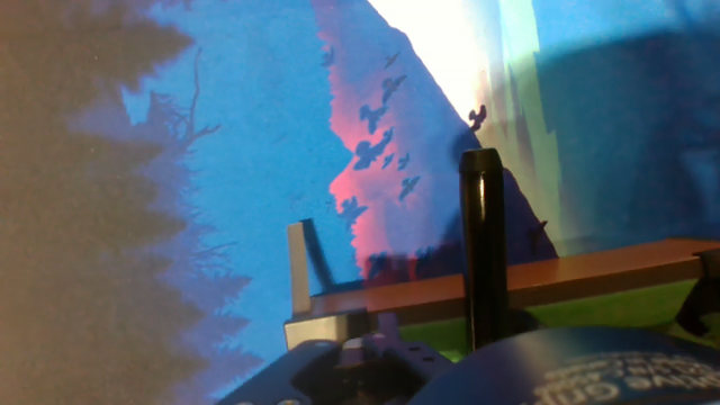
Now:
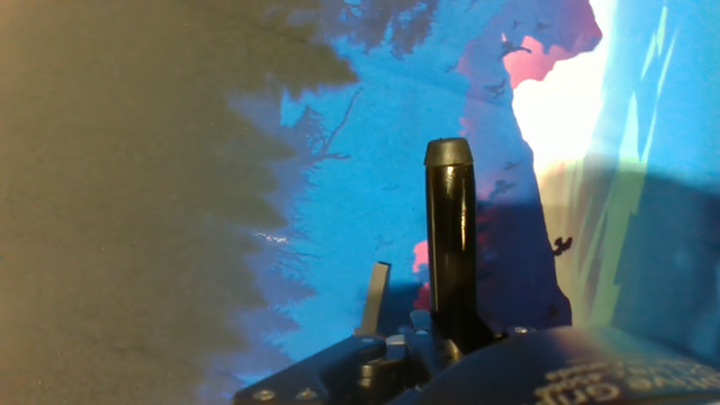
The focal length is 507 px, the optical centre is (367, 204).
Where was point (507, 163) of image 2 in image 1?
[386, 59]
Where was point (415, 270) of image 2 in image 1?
[340, 210]
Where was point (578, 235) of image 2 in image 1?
[490, 101]
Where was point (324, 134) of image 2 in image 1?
[182, 113]
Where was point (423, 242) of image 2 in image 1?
[337, 178]
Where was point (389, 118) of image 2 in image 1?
[243, 67]
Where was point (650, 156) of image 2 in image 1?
out of view
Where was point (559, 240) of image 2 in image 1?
[472, 113]
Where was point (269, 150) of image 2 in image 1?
[133, 155]
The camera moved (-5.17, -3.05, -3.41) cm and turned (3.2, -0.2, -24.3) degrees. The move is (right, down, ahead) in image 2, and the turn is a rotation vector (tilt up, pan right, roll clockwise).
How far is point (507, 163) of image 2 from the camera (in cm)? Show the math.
Same point in image 1: (386, 59)
Lens distortion: small
With the camera's turn undone = (386, 59) rotated by (-3.2, 0.2, 24.3) degrees = (439, 109)
Parallax in x = 439 − 507 = -68 px
Pixels from centre = 439 − 367 = 72 px
Depth = (focal length × move right − pixels from centre × move ahead) / parallax = (507 × (-5.17) − 72 × (-3.41)) / (-68) = (-2621.19 − (-245.52)) / (-68) = -2375.67 / (-68) = 34.9 cm
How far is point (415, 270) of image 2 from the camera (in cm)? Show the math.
Same point in image 1: (340, 210)
Lens distortion: small
With the camera's turn undone = (340, 210) rotated by (-3.2, 0.2, 24.3) degrees = (336, 226)
Parallax in x = 336 − 415 = -79 px
Pixels from centre = 336 − 367 = -31 px
Depth = (focal length × move right − pixels from centre × move ahead) / parallax = (507 × (-5.17) − (-31) × (-3.41)) / (-79) = (-2621.19 − 105.71) / (-79) = -2726.9 / (-79) = 34.5 cm
